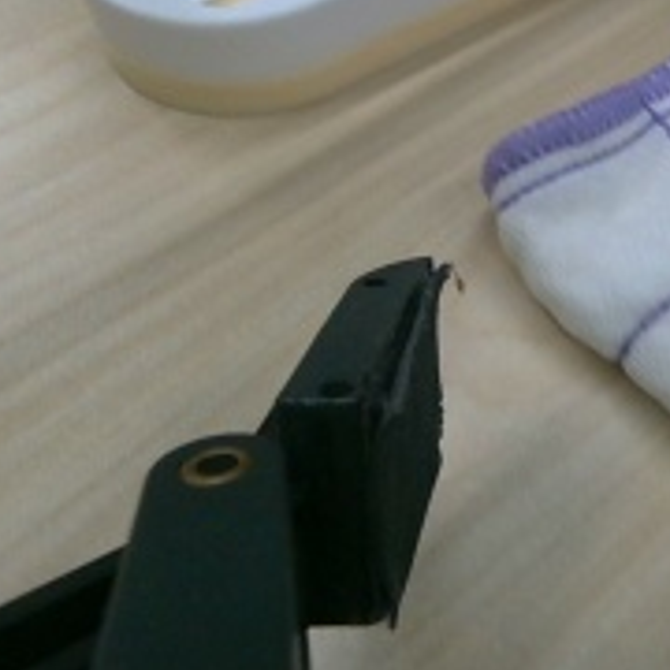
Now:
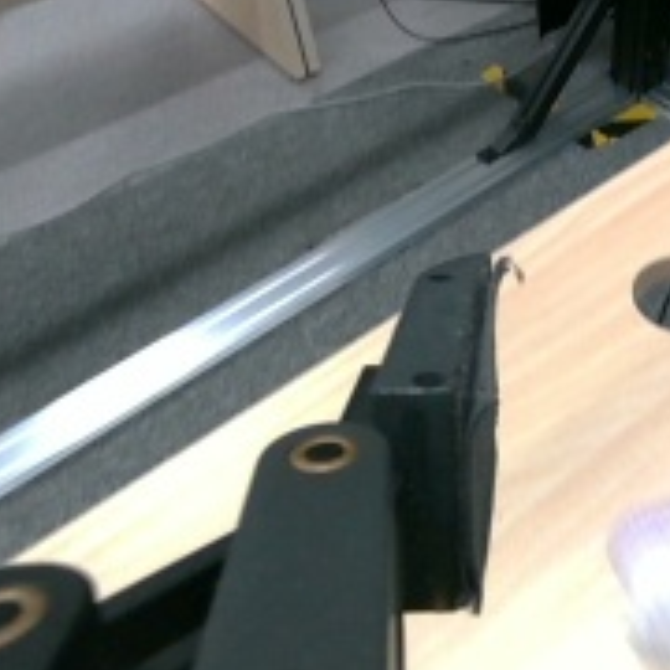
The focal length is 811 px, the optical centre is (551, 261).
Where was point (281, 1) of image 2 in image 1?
out of view
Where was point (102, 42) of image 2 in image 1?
out of view
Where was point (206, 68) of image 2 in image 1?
out of view
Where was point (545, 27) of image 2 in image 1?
out of view
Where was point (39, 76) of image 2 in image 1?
out of view
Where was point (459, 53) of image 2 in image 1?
out of view
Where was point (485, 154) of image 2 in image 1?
out of view
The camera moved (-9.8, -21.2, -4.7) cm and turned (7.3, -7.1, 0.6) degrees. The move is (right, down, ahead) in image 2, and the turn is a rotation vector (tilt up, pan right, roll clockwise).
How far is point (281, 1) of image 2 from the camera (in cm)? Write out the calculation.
In image 1: out of view, so can't triangulate
Depth by eye ≈ 148.5 cm
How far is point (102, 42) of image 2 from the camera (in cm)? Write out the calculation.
In image 1: out of view, so can't triangulate
Depth by eye ≈ 170.2 cm
